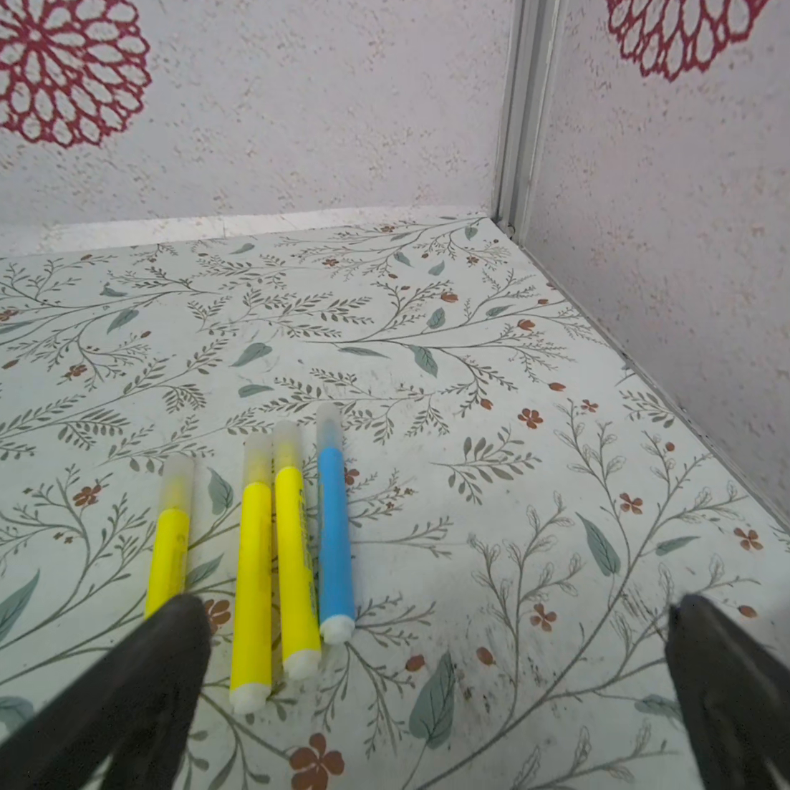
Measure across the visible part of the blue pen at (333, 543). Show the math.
Physical size ≈ 13.4 cm
Opposite edges: (325, 403), (339, 642)
Size in pixels = √((339 − 325)² + (642 − 403)²) = 239 px
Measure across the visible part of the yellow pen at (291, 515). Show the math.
Physical size ≈ 13.4 cm
Opposite edges: (285, 421), (303, 678)
Size in pixels = √((303 − 285)² + (678 − 421)²) = 258 px
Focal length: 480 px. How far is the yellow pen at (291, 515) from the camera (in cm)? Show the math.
Depth = focal length × physical size / size in pixels = 480 × 13.4 / 258 = 24.9 cm
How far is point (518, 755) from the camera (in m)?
0.19
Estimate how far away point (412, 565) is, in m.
0.25
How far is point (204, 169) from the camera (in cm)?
51.4
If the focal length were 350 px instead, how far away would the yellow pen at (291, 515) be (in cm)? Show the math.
Depth = focal length × physical size / size in pixels = 350 × 13.4 / 258 = 18.2 cm
